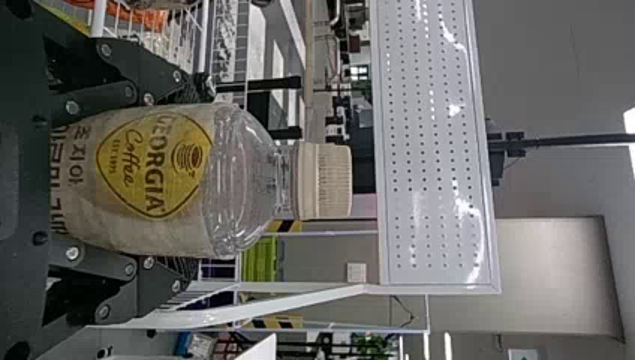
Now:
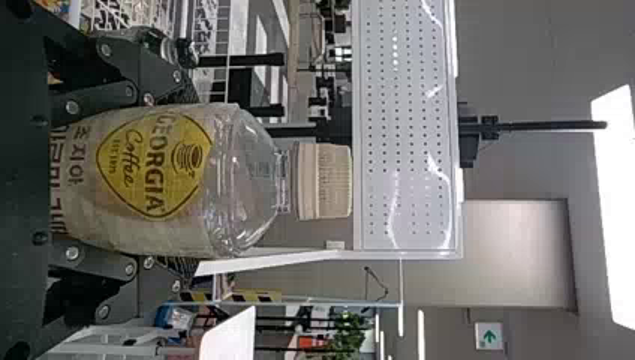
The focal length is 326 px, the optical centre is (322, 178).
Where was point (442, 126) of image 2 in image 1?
[470, 141]
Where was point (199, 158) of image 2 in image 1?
moved
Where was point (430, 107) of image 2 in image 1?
[456, 122]
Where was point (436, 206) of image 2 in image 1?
[467, 226]
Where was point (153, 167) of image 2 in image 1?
moved
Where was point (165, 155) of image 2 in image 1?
moved
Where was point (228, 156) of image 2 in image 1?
moved
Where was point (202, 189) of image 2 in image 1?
moved
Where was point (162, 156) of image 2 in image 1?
moved
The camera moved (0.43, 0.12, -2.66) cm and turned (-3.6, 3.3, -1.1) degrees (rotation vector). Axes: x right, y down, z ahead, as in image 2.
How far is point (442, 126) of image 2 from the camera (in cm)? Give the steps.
Match in image 1: (470, 141)
Lens distortion: small
Without the rotation = (470, 141) rotated by (3.6, -3.3, 1.1) degrees = (450, 124)
Shift in x = 450 - 442 = 8 px, too small to triangulate
Depth by eye ≈ 59.0 cm
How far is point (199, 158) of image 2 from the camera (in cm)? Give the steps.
Match in image 1: it moved, so can't triangulate
Depth by eye ≈ 10.1 cm
